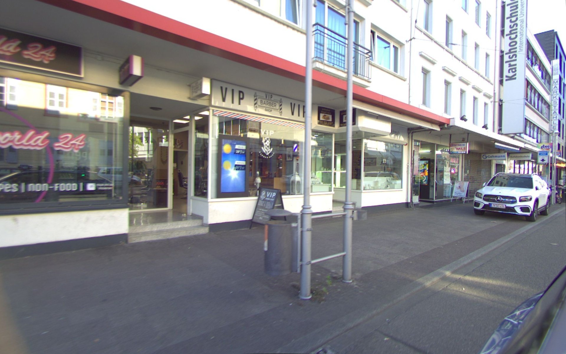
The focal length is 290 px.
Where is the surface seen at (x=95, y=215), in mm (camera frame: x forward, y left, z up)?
(5178, 3249, -714)

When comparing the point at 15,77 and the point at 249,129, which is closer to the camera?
the point at 15,77

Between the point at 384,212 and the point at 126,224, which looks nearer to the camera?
the point at 126,224

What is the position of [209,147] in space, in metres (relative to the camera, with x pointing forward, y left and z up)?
(6.53, 1.55, 0.56)

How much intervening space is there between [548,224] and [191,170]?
1119cm

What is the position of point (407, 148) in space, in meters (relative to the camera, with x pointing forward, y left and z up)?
(12.62, -5.54, 1.05)

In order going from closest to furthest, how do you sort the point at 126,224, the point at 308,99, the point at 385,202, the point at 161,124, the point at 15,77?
the point at 308,99 < the point at 15,77 < the point at 126,224 < the point at 385,202 < the point at 161,124

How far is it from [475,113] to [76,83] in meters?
20.7

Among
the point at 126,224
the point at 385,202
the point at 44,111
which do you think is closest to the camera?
the point at 126,224

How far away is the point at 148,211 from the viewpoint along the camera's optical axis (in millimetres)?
7672

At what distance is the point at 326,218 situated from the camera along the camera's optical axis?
9.01 m

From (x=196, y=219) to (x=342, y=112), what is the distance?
534 centimetres

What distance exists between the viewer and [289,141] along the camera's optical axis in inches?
356

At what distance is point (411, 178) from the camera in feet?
42.0

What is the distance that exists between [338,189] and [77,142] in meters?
8.60

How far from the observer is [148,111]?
7494 mm

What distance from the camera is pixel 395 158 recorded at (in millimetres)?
12730

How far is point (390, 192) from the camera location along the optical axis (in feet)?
38.7

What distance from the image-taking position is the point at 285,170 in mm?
9178

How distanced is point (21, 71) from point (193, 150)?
3.42 m

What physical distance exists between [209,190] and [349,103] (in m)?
3.79

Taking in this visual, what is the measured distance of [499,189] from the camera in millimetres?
10667

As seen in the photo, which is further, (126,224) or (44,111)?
(44,111)
